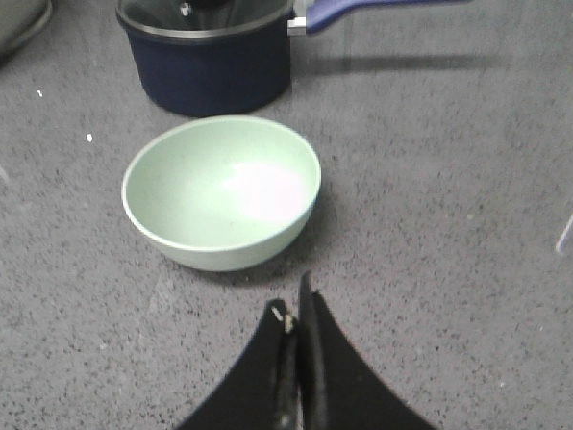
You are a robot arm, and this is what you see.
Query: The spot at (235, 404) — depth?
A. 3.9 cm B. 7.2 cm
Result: B
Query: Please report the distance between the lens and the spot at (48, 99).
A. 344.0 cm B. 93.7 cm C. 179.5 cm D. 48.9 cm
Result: D
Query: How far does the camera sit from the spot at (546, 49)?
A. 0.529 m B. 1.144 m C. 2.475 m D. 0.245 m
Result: A
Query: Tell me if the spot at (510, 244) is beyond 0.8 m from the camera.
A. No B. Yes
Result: A
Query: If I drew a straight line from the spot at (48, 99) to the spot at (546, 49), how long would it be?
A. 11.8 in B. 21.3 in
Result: B
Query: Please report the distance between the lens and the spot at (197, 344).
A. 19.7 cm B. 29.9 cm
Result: B
